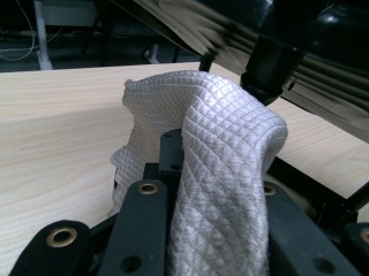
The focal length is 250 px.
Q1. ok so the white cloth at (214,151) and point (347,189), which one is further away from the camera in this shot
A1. point (347,189)

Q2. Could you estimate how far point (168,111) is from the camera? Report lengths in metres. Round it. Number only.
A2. 0.12

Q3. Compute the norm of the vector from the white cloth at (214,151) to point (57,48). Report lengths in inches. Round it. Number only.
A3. 78

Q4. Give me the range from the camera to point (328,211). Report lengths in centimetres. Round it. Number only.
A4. 31

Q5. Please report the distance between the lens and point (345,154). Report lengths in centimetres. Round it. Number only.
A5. 43

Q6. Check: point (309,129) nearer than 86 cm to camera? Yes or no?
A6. Yes.

